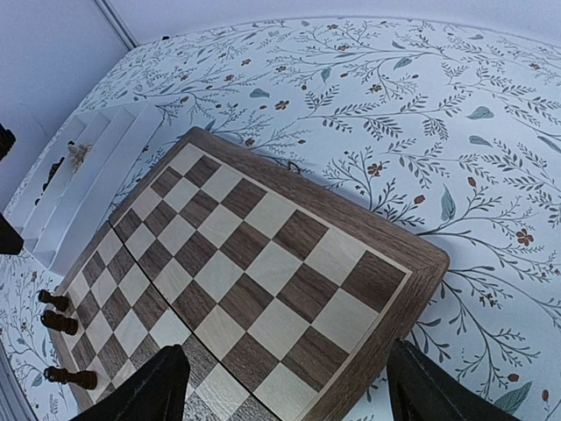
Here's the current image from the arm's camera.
The dark turned wooden chessman at <53, 320> is located 24.1 cm from the end effector's fingertips.
The fingertips would come level with the chequered wooden board at <213, 265> after a forward move of 11.6 cm.
The left/right gap between the gripper fingers and the chequered wooden board at <213, 265> measures 5.2 cm to the left.
